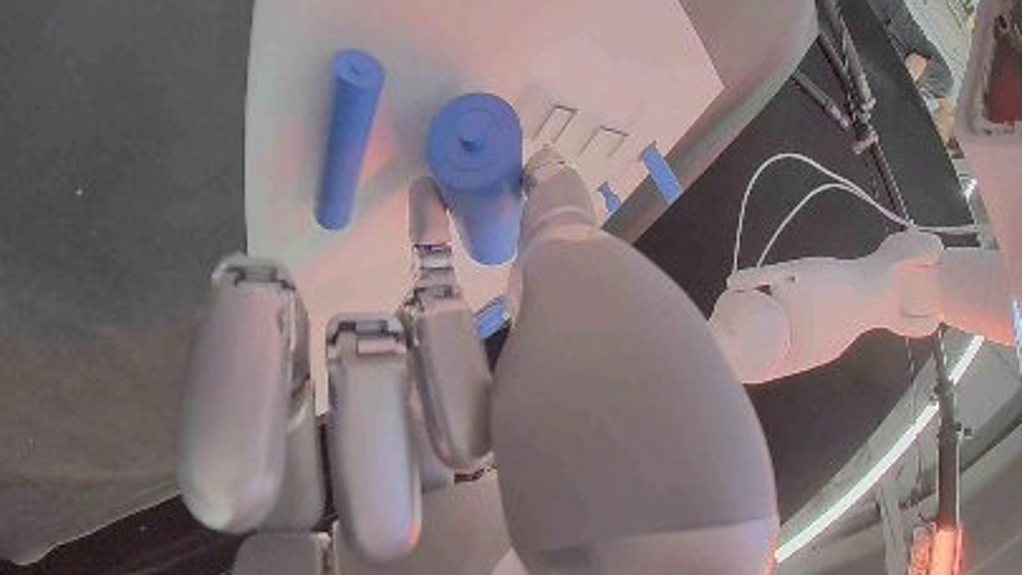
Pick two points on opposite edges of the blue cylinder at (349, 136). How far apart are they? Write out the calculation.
Physical size: about 4.7 cm
Edges: (338, 227), (361, 52)
Apparent size = sqrt((361 - 338)^2 + (227 - 52)^2) = 177 px
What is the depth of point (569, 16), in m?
0.12
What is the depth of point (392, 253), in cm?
17.7
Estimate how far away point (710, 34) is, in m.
0.19
